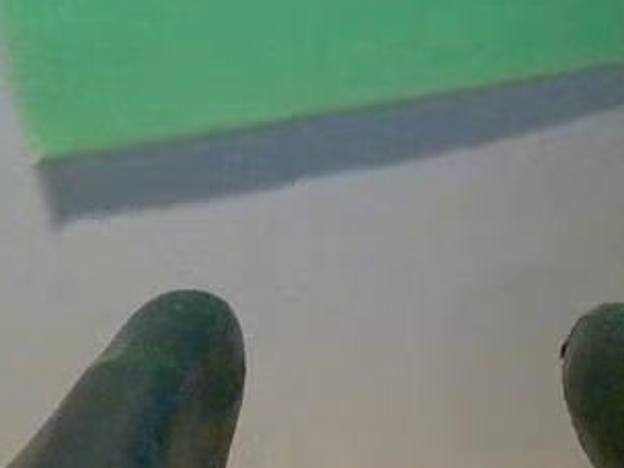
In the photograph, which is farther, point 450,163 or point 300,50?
point 450,163

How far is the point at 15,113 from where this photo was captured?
483 millimetres

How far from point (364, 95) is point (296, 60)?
0.055 meters

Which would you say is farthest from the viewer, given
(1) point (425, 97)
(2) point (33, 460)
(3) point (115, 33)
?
(1) point (425, 97)

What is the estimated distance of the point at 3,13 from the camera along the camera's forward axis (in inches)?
17.28

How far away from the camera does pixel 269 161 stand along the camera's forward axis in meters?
0.551

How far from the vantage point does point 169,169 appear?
1.737 ft

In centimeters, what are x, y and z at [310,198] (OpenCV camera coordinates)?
(0.0, -2.4, 57.7)

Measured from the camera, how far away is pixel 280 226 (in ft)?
1.908

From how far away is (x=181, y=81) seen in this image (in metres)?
0.488

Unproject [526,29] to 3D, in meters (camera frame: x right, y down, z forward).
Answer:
(0.140, -0.133, 0.549)

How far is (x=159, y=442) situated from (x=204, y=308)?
0.087ft

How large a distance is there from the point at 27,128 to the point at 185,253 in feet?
0.448

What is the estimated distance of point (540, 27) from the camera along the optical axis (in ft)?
1.810

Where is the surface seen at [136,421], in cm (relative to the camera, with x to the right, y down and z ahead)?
(-1.4, 1.6, 6.9)

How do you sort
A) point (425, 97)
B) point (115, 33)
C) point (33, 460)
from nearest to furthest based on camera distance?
point (33, 460), point (115, 33), point (425, 97)

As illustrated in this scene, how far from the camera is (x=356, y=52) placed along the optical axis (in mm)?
516

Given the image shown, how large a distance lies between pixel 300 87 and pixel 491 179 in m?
0.181

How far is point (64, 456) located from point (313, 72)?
0.463m

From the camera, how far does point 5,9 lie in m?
0.438

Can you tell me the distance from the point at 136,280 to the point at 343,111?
17.6 centimetres

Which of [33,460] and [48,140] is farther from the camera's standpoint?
[48,140]

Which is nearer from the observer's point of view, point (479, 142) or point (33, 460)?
point (33, 460)
